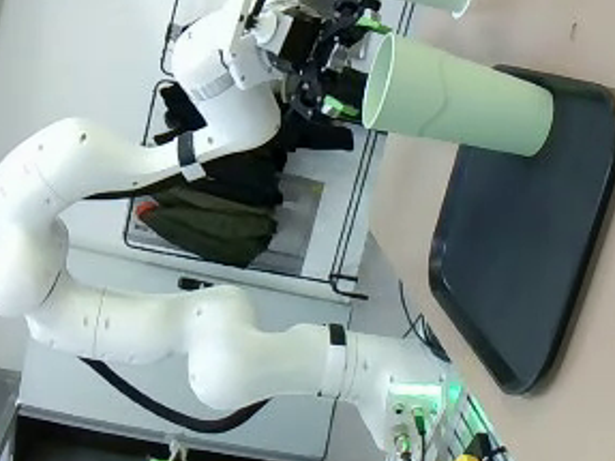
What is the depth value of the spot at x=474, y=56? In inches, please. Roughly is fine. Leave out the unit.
36

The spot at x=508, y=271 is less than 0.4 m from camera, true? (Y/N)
N.

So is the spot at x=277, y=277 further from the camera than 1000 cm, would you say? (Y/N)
N.

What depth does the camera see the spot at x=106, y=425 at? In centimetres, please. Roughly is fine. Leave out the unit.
472

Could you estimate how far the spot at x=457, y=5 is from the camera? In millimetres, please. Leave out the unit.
1015

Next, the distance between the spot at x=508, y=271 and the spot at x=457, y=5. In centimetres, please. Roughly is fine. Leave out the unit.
47

